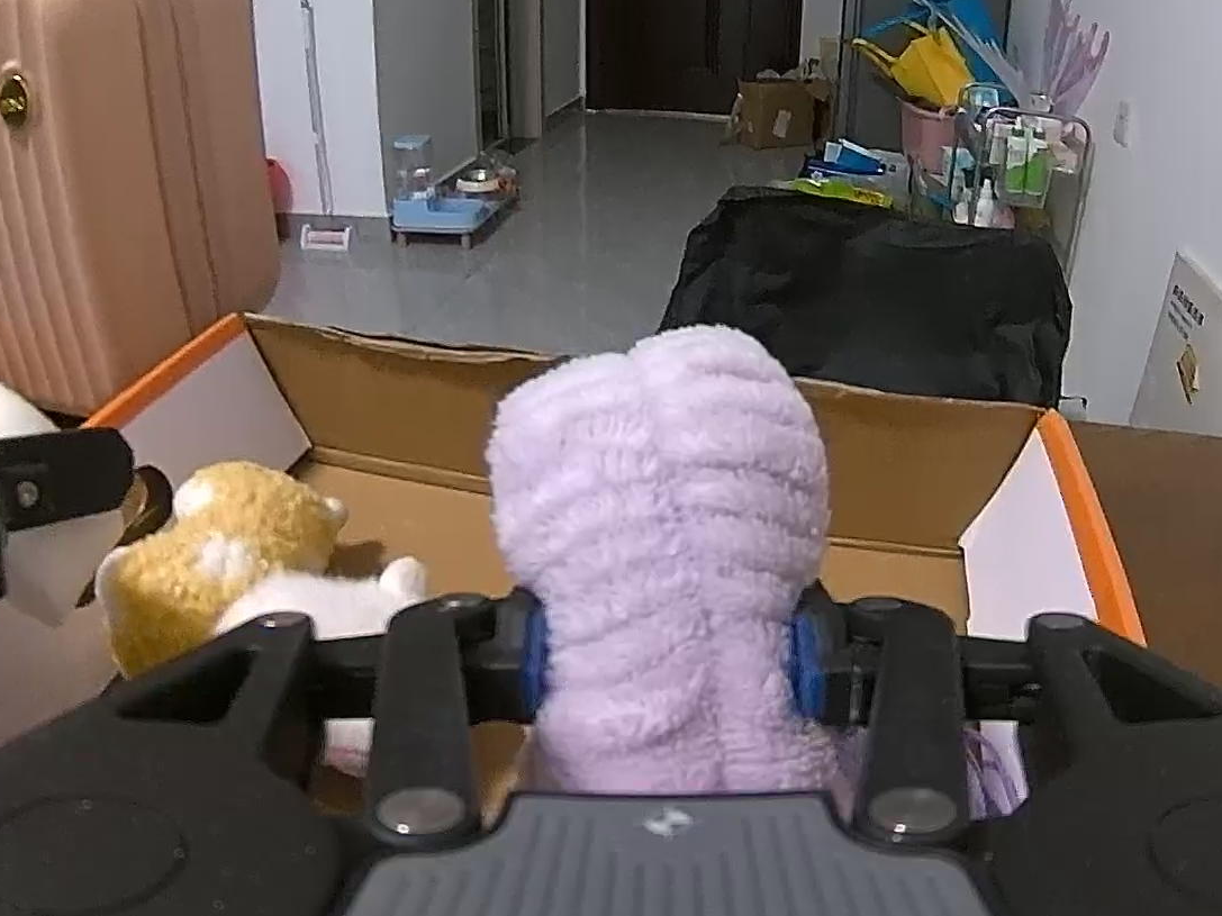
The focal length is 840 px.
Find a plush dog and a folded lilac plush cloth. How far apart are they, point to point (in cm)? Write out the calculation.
Plush dog: pixel (242, 556), depth ≈ 21.6 cm
Folded lilac plush cloth: pixel (662, 514), depth ≈ 10.7 cm
Offset in the image plane ≈ 12.8 cm
Depth offset = 21.6 - 10.7 = 10.9 cm
Total distance = √(offset in the image plane² + depth offset²) = √(12.8² + 10.9²) = 16.8 cm
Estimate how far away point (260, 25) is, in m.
2.375
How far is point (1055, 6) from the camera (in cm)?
187.9
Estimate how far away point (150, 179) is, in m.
0.319
